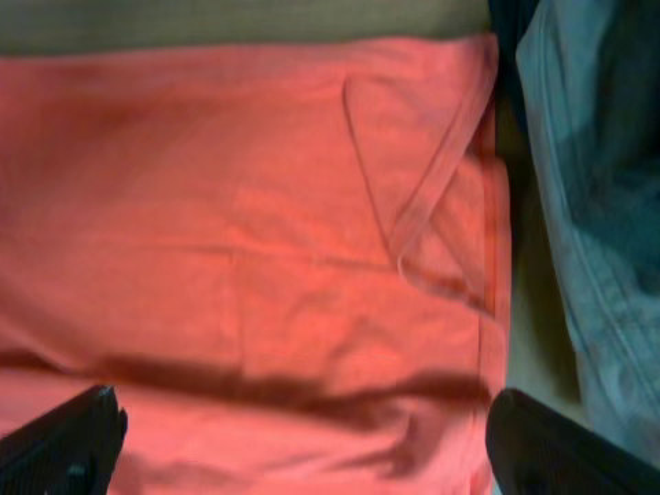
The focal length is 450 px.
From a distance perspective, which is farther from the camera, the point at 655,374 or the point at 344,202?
the point at 344,202

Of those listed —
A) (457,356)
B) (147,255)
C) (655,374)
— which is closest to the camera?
(655,374)

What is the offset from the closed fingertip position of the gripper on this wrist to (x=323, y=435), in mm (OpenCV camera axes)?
(2, 74, 163)

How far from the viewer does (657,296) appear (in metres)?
0.190

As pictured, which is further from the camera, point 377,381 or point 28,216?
point 28,216

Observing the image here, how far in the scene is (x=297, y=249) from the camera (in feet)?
0.928

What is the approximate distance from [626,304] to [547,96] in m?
0.099

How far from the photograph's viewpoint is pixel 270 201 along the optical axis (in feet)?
0.944

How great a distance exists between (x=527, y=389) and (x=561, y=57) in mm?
177

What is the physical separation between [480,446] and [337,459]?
80 mm

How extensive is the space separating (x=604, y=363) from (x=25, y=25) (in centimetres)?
42.9

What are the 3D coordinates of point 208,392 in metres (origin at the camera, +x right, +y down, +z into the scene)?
(-0.078, 0.092, 0.280)

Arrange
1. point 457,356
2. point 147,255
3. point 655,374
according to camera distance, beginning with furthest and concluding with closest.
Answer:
point 147,255 > point 457,356 > point 655,374

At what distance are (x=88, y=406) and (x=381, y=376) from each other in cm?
21.0

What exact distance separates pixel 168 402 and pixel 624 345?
9.80 inches

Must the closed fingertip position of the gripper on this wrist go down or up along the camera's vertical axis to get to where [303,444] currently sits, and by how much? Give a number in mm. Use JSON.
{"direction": "down", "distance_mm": 81}

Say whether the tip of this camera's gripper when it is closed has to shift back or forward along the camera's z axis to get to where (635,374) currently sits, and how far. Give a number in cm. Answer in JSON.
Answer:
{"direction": "forward", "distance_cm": 10.0}

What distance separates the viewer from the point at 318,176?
11.27 inches

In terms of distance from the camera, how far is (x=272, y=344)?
0.914 feet

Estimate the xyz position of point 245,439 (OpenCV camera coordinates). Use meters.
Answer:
(-0.052, 0.117, 0.269)

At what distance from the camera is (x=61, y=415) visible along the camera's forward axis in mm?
73

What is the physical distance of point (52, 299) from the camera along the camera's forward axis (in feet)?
0.973

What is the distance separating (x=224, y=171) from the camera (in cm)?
29.3

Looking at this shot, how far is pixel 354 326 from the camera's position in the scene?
0.275m

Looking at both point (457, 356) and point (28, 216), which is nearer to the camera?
point (457, 356)

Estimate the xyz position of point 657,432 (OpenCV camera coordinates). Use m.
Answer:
(0.134, 0.076, 0.190)

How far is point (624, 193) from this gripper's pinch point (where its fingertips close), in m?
0.160
